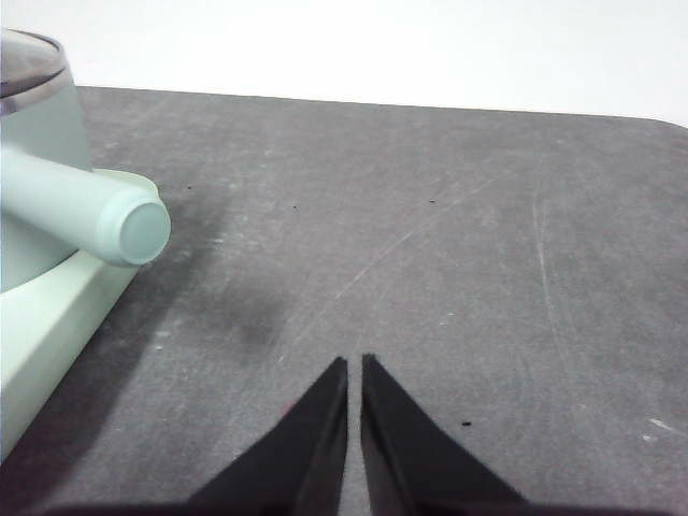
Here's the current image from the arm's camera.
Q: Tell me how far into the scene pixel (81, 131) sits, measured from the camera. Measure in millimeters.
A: 263
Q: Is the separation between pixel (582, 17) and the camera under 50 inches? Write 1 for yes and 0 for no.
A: 1
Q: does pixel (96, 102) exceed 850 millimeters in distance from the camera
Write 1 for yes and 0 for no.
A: 0
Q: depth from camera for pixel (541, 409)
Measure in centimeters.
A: 26.1
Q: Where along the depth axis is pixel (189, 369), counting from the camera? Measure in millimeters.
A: 271
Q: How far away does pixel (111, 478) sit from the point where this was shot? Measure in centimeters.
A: 21.6
